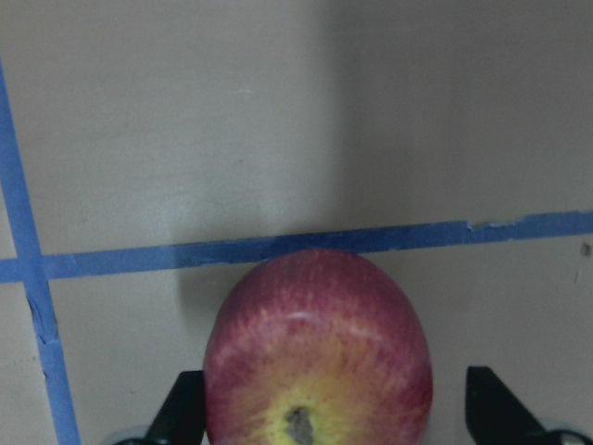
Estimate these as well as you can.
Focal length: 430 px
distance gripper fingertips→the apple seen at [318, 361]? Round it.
About 2 inches
